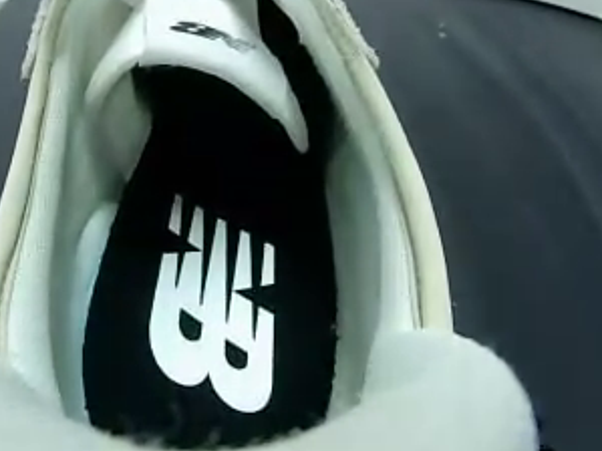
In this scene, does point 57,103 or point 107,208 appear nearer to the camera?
point 57,103

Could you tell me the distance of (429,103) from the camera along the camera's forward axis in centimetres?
22.3

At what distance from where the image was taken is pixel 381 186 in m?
0.072

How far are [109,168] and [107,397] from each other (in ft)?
0.197

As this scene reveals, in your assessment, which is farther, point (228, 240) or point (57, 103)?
point (228, 240)

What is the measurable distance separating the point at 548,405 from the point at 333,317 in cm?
10.2

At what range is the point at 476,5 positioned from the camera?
1.109ft

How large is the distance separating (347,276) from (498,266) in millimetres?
93

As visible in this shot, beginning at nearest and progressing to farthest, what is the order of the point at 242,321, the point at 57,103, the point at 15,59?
the point at 57,103 < the point at 242,321 < the point at 15,59

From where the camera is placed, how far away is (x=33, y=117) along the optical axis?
0.064m

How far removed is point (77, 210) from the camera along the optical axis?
0.292 feet

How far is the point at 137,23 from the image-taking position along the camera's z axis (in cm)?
8.8

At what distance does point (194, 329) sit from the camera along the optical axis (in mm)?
93

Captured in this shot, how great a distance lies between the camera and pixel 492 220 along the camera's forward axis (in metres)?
0.178

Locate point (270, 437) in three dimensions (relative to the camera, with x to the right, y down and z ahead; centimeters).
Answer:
(-0.5, 4.4, 8.0)

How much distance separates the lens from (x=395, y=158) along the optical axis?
2.81 inches

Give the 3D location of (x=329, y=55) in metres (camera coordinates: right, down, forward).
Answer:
(0.007, -0.034, 0.080)

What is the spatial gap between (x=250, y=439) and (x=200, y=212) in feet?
0.203

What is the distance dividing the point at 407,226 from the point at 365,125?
0.020 metres

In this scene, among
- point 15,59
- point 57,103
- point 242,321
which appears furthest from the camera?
point 15,59

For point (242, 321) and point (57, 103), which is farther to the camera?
point (242, 321)

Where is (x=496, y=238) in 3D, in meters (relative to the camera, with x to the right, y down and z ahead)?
(0.085, 0.006, 0.172)
